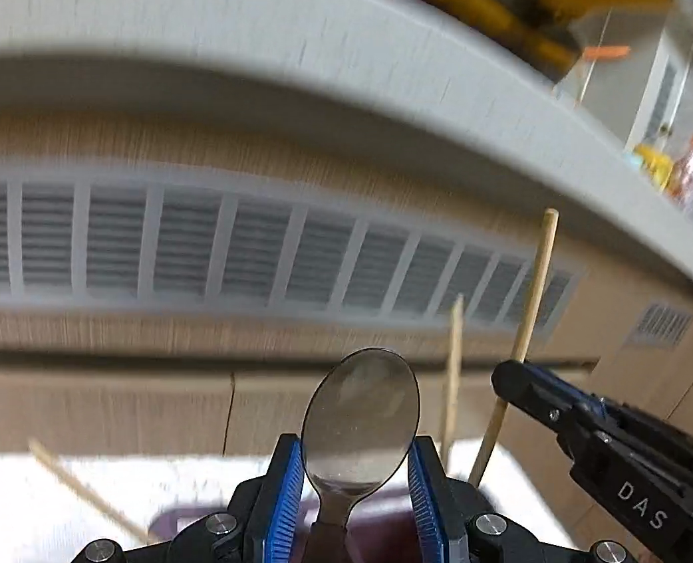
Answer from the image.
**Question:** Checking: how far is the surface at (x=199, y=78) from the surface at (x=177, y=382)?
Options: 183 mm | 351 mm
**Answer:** 183 mm

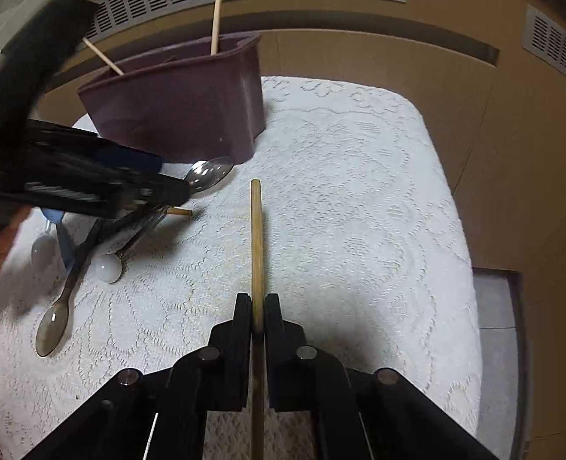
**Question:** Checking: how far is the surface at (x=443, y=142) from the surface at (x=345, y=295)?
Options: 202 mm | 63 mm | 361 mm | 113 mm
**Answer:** 361 mm

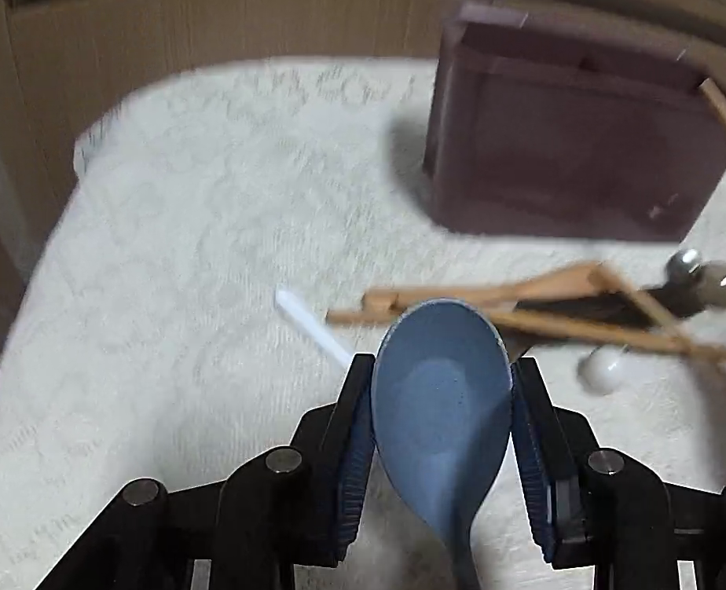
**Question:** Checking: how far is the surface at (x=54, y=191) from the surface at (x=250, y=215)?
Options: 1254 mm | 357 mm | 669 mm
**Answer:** 357 mm

